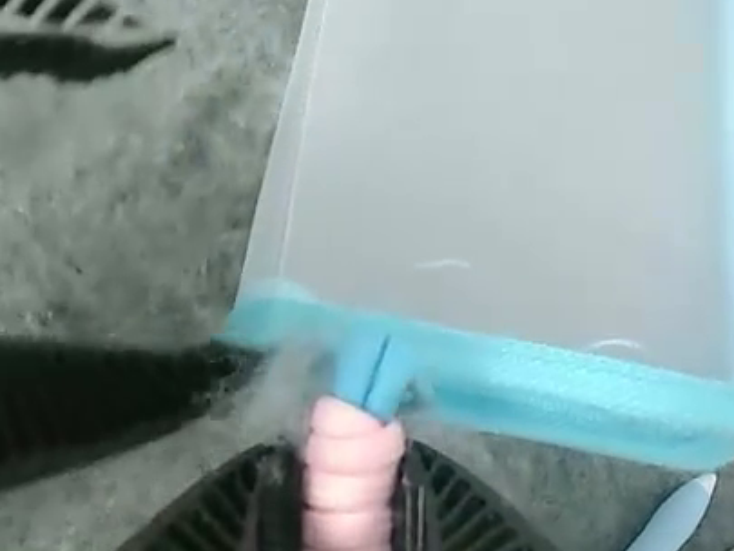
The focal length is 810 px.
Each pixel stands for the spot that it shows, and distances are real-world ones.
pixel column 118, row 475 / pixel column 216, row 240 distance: 6.9 cm
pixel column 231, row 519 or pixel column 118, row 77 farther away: Pixel column 118, row 77
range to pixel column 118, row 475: 21.9 cm
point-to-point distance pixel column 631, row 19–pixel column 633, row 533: 15.3 cm
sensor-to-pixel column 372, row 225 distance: 23.2 cm
